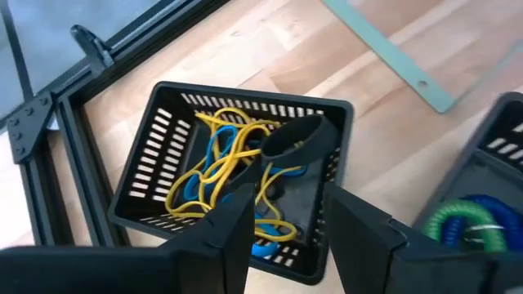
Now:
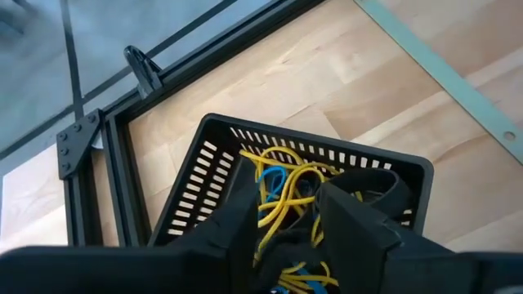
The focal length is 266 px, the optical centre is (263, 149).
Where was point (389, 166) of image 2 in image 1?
[321, 112]
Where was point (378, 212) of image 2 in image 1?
on the gripper
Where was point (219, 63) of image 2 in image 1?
[170, 39]
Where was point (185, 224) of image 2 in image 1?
[147, 187]
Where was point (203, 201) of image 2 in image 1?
[163, 166]
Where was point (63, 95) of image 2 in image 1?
[10, 94]
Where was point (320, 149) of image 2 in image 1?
[263, 104]
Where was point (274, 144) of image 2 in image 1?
[223, 106]
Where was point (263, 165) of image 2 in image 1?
[215, 125]
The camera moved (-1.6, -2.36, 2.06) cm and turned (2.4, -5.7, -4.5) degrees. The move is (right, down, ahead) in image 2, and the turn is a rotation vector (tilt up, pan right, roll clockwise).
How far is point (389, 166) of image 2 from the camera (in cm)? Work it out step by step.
Same point in image 1: (321, 112)
Lens distortion: small
With the camera's turn undone = (321, 112) rotated by (-2.4, 5.7, 4.5) degrees = (351, 128)
Shift in x = 351 - 389 = -38 px
Pixels from centre = 351 - 263 = 88 px
Depth = (focal length * move right - pixels from centre * move ahead) / shift = (266 * (-1.6) - 88 * 2.06) / (-38) = (-425.6 - 181.28) / (-38) = -606.88 / (-38) = 16.0 cm
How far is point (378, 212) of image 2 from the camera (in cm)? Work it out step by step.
Same point in image 1: it moves with the camera, so can't triangulate
Depth by eye ≈ 7.8 cm
